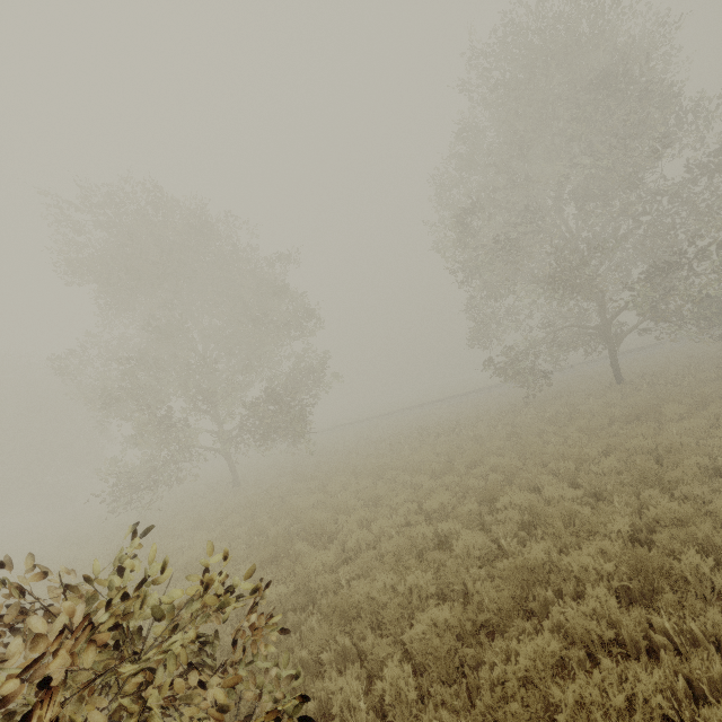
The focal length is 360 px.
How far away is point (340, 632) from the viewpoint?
19.1 feet

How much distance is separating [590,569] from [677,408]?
9530mm

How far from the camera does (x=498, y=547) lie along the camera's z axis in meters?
7.37

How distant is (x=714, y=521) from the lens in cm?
555

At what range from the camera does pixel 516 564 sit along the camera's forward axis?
5383 mm

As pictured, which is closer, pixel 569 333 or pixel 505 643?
pixel 505 643

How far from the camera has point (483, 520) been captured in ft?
28.4

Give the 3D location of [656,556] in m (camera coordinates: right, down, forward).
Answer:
(4.07, 2.70, 4.98)

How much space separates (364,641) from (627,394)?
17.1m

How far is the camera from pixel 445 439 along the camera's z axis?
17.6 metres

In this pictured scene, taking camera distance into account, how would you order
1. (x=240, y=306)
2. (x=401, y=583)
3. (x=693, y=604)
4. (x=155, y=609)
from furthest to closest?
(x=240, y=306)
(x=401, y=583)
(x=693, y=604)
(x=155, y=609)

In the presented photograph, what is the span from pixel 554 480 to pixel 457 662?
5976 millimetres

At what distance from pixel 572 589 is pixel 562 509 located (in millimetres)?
2036

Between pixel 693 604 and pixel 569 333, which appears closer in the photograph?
pixel 693 604

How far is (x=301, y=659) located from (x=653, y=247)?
2306cm

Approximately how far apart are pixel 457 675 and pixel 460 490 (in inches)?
229

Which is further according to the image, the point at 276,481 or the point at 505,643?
the point at 276,481

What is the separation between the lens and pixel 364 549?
8.87 metres

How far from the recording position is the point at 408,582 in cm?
595

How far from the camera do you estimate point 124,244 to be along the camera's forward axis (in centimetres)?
1666

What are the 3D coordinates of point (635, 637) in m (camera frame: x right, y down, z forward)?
(3.18, 3.20, 4.18)

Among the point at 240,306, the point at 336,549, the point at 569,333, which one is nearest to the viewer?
the point at 336,549

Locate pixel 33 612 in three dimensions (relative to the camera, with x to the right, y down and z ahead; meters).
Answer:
(-2.45, 1.88, 2.70)
